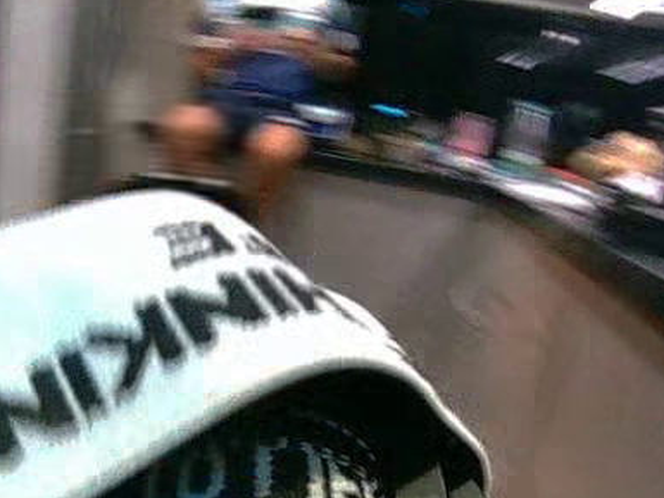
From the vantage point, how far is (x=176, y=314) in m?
0.068

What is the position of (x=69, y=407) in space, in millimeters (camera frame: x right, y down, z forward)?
(-25, 15, 63)

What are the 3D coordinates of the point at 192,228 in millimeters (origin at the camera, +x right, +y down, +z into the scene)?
(-16, -2, 78)

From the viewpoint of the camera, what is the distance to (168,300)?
6.9cm

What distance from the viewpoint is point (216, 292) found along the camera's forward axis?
70 mm

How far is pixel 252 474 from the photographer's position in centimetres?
6.6

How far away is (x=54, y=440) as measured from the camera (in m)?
0.062

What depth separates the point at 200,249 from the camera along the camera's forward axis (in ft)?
0.245

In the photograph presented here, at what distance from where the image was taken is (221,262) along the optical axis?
0.074 meters

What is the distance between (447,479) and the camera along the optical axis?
0.254 feet

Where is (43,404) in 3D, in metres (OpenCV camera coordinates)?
(-0.027, 0.015, 0.063)

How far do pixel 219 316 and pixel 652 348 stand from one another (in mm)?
918

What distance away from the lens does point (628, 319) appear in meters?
0.973
